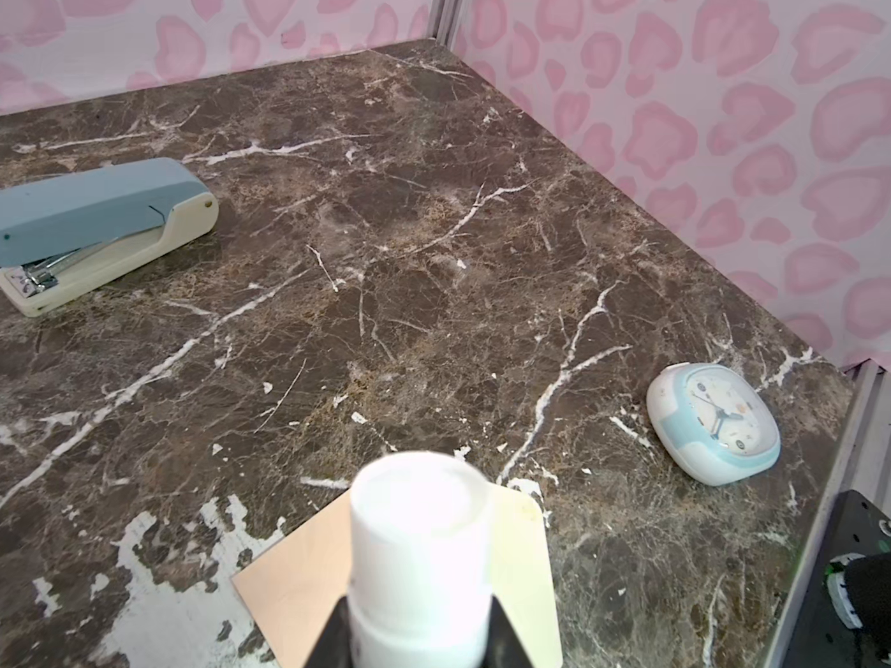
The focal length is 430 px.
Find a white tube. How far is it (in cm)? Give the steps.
Position in the image: (428, 639)
Edges: (349, 604), (490, 605)
Span in pixels = √((490 - 349)² + (605 - 604)²) = 141 px
Physical span ≈ 2.2 cm
Depth = focal length × physical span / span in pixels = 430 × 2.2 / 141 = 6.7 cm
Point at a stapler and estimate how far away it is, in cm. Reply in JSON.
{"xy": [71, 230], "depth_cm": 27.9}
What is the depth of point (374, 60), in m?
0.577
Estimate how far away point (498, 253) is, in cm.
44.0
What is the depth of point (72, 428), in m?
0.266
